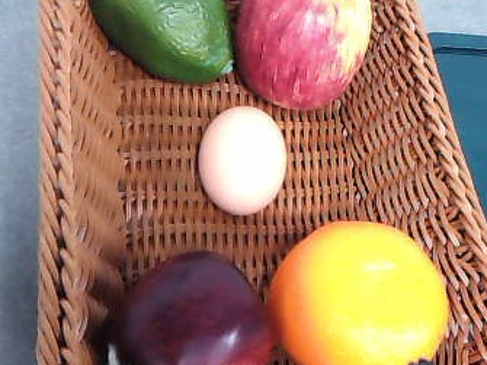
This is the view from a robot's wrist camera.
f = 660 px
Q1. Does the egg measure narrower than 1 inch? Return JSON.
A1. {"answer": false}

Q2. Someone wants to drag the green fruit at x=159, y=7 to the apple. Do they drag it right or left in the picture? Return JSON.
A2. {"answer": "right"}

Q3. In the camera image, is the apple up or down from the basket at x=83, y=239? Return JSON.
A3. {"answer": "up"}

